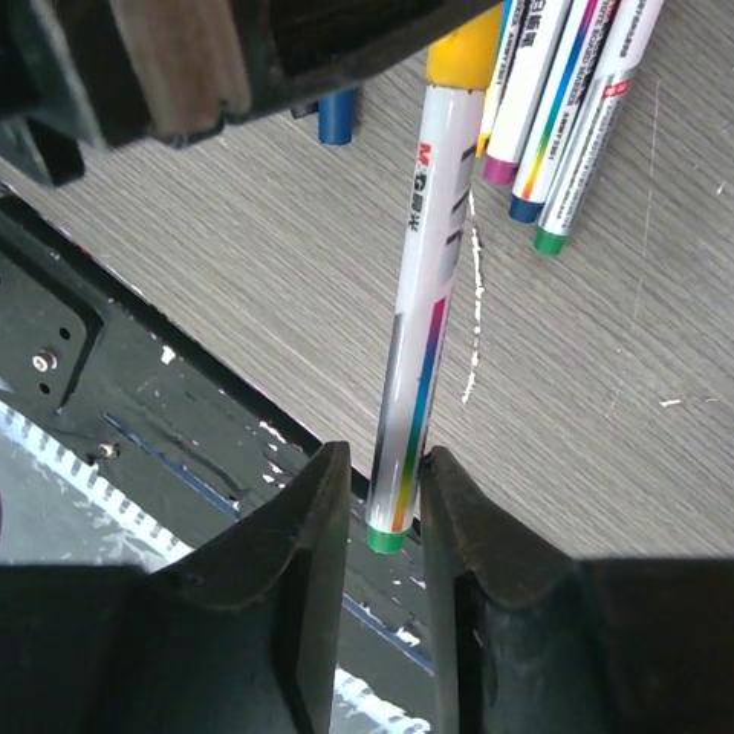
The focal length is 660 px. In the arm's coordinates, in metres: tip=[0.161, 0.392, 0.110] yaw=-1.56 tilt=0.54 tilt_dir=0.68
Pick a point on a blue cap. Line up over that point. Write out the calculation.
Blue cap: at (332, 113)
Spot straight below the gripper: (482, 311)
Offset right in the image ≈ -0.047 m
Offset up in the image ≈ 0.065 m
Image right, in the arm's axes = (cos(yaw), sin(yaw)) = (cos(-1.56), sin(-1.56)) = (0.011, -1.000)
Image up, in the arm's axes = (-sin(yaw), cos(yaw)) = (1.000, 0.011)
Move = offset right × image right + offset up × image up = -0.047 × (0.011, -1.000) + 0.065 × (1.000, 0.011) = (0.064, 0.048) m
Target = tip + move = (0.161, 0.392) + (0.064, 0.048) = (0.225, 0.440) m
Distance to move = √(0.064² + 0.048²) = 0.080 m
Lined up to begin with (within 0.02 m)? 0.080 ≥ 0.02, so no
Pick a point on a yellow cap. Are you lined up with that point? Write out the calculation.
Yellow cap: at (462, 52)
Spot straight below the gripper: (482, 311)
Offset right in the image ≈ 0.017 m (measured parallel to the ground, though from here the point appears left of the landing spot)
Offset up in the image ≈ 0.082 m
Image right, in the arm's axes = (cos(yaw), sin(yaw)) = (cos(-1.56), sin(-1.56)) = (0.011, -1.000)
Image up, in the arm's axes = (-sin(yaw), cos(yaw)) = (1.000, 0.011)
Move = offset right × image right + offset up × image up = 0.017 × (0.011, -1.000) + 0.082 × (1.000, 0.011) = (0.082, -0.016) m
Target = tip + move = (0.161, 0.392) + (0.082, -0.016) = (0.243, 0.376) m
Distance to move = √(0.082² + (-0.016)²) = 0.084 m
Lined up (within 0.02 m)? 0.084 ≥ 0.02, so no
